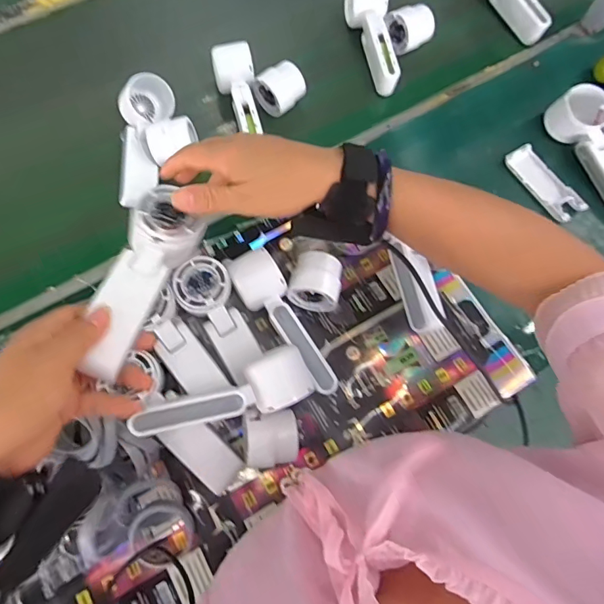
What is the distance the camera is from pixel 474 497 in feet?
0.89

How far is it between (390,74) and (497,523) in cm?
52.6

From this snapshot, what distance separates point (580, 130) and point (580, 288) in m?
0.35

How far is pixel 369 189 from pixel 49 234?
0.80m

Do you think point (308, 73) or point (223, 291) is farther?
point (308, 73)

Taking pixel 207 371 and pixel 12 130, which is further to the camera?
pixel 12 130

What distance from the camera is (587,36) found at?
64.9cm

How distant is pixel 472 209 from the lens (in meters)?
0.33

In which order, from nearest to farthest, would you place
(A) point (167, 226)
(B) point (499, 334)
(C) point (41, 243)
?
1. (A) point (167, 226)
2. (B) point (499, 334)
3. (C) point (41, 243)

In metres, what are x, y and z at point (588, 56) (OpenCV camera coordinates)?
(0.412, -0.356, 0.650)

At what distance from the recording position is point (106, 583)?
423 millimetres

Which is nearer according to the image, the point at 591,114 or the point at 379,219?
the point at 379,219

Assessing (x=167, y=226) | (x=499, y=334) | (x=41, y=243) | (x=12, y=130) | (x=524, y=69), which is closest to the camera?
(x=167, y=226)

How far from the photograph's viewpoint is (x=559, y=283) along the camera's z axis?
0.34 metres

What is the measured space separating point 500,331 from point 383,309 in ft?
0.42

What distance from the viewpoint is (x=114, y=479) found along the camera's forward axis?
0.43 metres

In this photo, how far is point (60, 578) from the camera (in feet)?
1.39

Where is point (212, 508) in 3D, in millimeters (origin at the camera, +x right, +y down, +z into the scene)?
(-90, 201, 451)

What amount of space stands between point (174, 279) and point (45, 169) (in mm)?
595

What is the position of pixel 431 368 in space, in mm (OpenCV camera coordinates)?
(138, 70, 502)

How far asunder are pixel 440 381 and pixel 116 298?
1.137 ft

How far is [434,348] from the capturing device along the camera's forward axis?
508mm

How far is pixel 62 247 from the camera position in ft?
2.98
